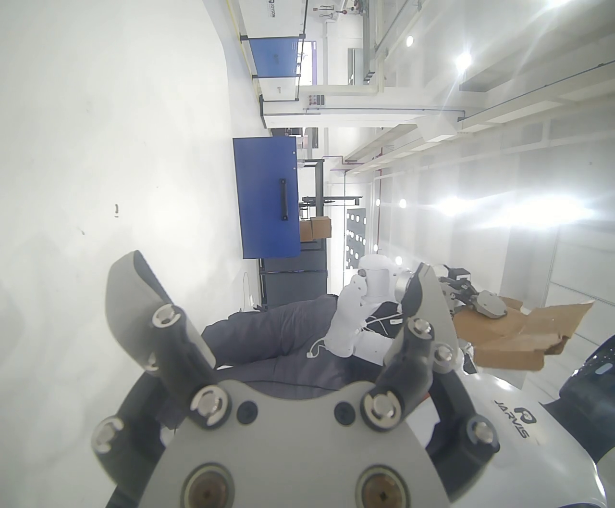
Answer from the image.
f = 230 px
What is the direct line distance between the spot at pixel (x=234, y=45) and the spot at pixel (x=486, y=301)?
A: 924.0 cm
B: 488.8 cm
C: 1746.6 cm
B
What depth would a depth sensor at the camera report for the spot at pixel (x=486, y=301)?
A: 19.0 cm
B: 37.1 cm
B
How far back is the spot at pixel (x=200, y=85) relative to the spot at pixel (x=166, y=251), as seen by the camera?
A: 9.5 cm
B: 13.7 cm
B
